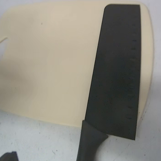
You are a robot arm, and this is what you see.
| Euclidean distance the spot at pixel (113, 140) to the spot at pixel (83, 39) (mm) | 140 |
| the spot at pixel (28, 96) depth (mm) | 235 |
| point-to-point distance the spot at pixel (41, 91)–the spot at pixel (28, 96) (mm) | 23 |
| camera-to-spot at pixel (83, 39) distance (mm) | 241 |
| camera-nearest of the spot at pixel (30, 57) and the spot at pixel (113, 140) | spot at pixel (113, 140) |
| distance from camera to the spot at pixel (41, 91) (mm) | 232 |
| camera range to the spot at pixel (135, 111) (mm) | 192 |
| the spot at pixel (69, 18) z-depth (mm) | 259 |
